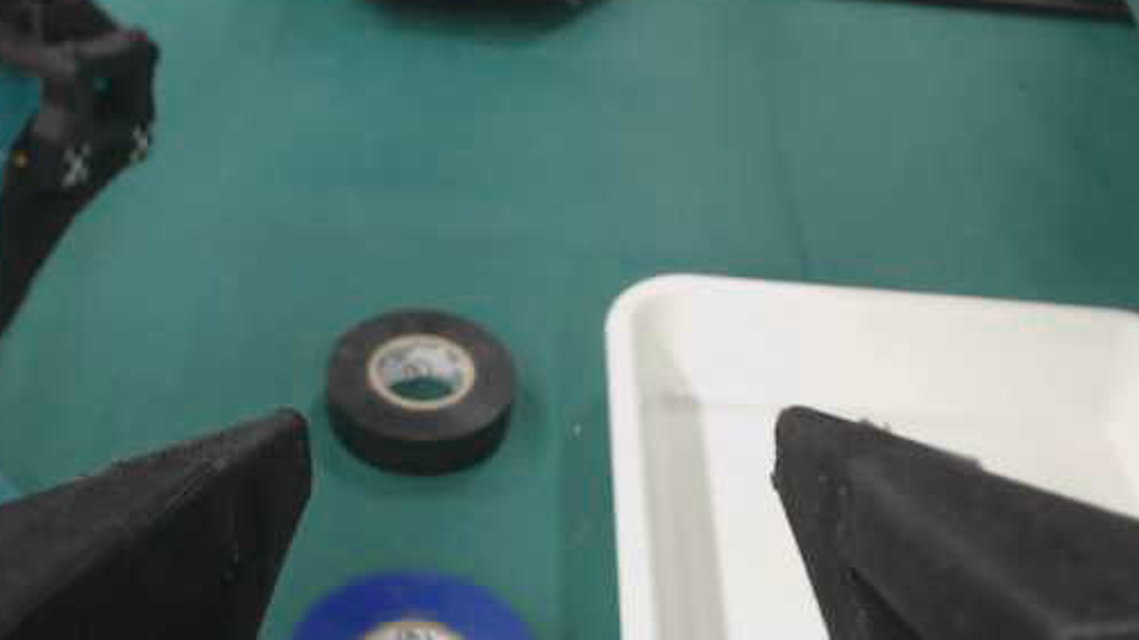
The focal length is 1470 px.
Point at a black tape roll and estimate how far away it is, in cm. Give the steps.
Position in the image: (418, 380)
Endpoints: (327, 392), (513, 392)
Span in pixels = 513 - 327 = 186 px
True span ~ 6.3 cm
Distance = focal length * true span / span in pixels = 1470 * 6.3 / 186 = 49.8 cm
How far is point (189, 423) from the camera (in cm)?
50.0
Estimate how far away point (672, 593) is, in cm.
46.3
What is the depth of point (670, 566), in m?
0.474
